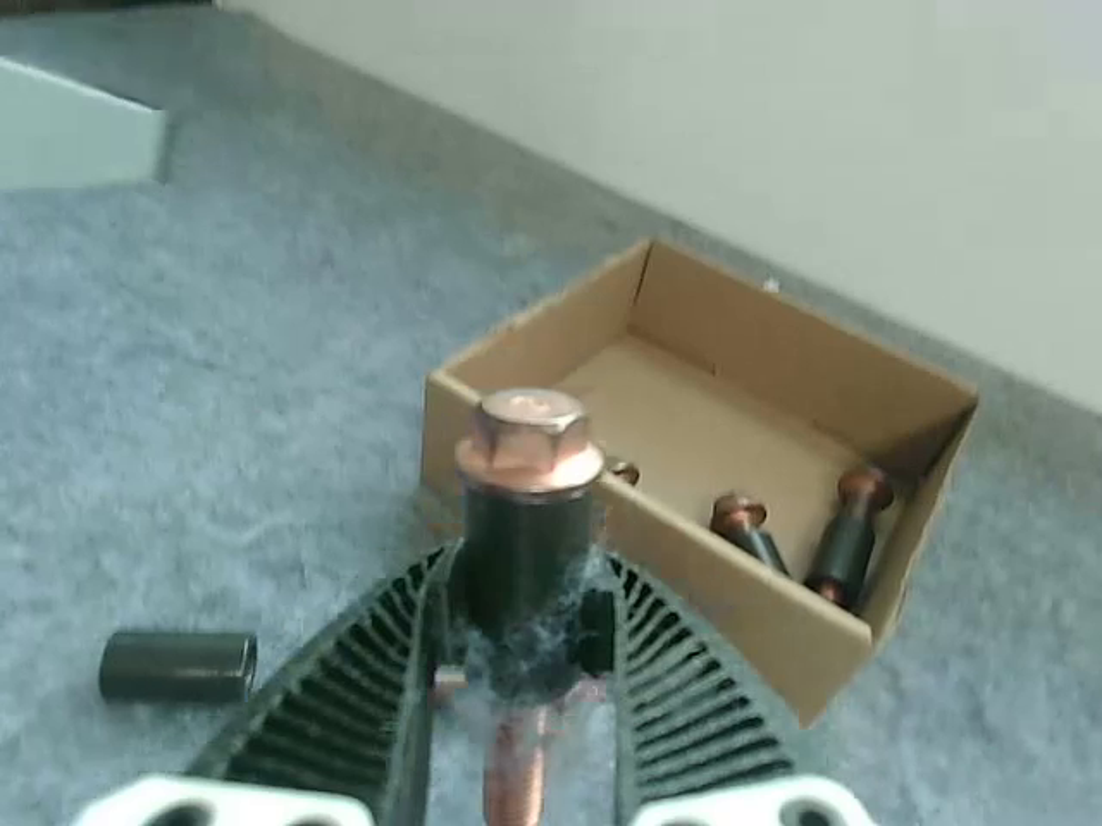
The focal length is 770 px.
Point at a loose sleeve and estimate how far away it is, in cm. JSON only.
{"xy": [178, 665], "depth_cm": 19.6}
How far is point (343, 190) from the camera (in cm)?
44.6
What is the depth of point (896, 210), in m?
0.424
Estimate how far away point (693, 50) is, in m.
0.450
